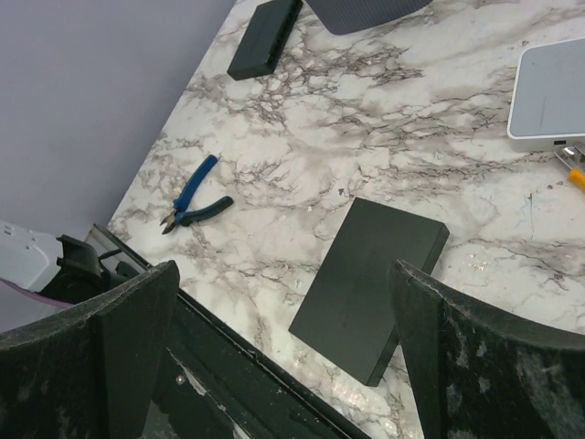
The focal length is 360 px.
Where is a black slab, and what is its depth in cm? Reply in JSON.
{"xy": [344, 319], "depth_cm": 34.0}
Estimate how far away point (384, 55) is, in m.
0.48
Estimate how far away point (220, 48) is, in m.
0.77
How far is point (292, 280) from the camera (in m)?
0.42
